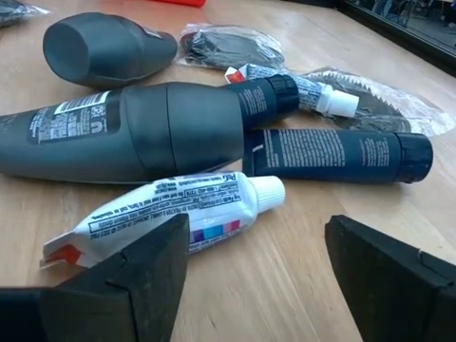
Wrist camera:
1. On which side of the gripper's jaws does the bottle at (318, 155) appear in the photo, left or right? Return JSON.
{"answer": "right"}
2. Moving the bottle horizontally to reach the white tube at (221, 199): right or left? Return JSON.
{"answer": "left"}
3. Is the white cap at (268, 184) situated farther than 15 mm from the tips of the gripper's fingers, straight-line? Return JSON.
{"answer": true}
